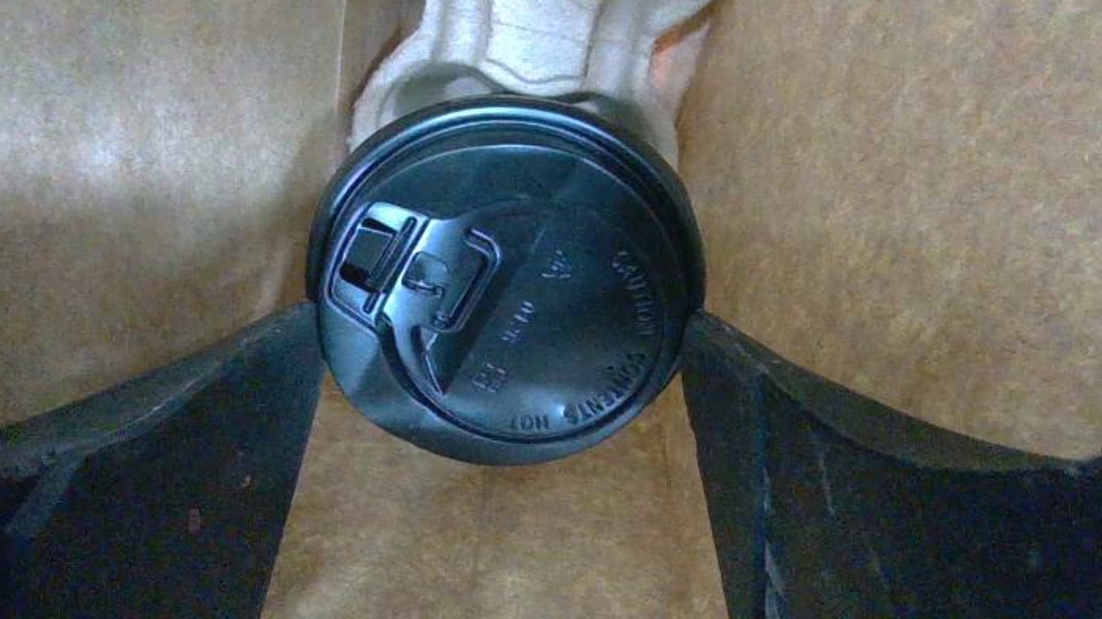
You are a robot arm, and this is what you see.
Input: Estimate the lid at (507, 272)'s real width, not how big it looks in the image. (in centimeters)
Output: 8.3 cm
